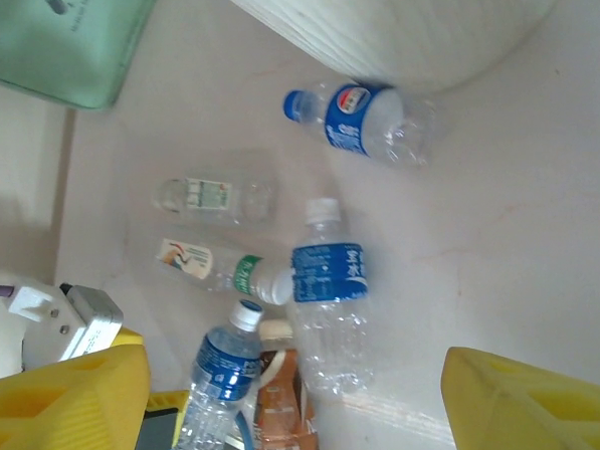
<question>The spot at x=336, y=140 — depth?</question>
<answer>about 337 millimetres</answer>
<question>checking depth order, the spot at x=304, y=160 or the spot at x=436, y=364 nearer the camera?</question>
<answer>the spot at x=436, y=364</answer>
<question>Compute the norm of the vector from the spot at x=304, y=160 to the spot at x=105, y=370.</question>
<answer>about 349 millimetres</answer>
<question>Let me know the depth of the spot at x=589, y=351.</question>
<answer>about 267 millimetres</answer>
<question>Give me the range from the camera to the spot at x=240, y=141.</question>
<answer>about 460 millimetres</answer>
<question>quick q: the spot at x=248, y=297 farther from cam than the spot at x=105, y=370? Yes or no?</question>
<answer>yes</answer>
